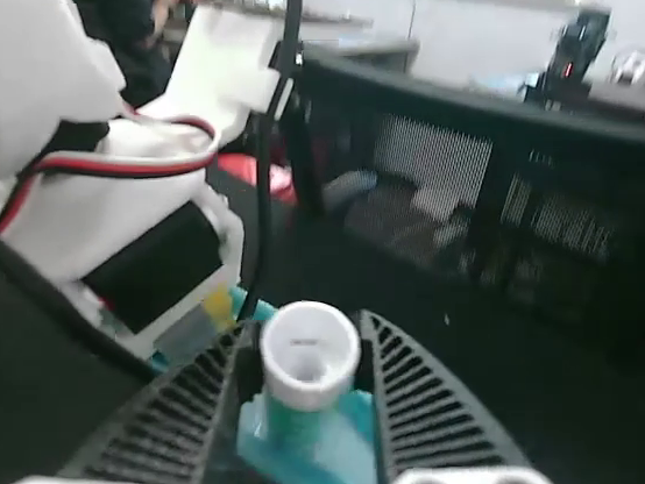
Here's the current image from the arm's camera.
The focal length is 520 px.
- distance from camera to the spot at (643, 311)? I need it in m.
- That's 0.44 m.
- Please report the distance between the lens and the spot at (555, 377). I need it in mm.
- 422 mm, roughly.
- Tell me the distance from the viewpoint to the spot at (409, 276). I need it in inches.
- Close to 21 in.
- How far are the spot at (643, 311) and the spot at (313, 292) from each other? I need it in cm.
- approx 28 cm
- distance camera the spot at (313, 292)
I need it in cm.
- About 50 cm.
